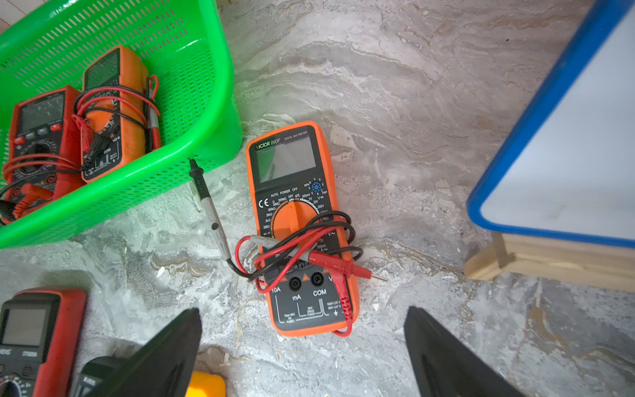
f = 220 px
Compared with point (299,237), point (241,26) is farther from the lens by 15 cm.
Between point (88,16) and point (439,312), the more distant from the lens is point (88,16).
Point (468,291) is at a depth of 19 cm.
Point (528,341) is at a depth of 17 cm.
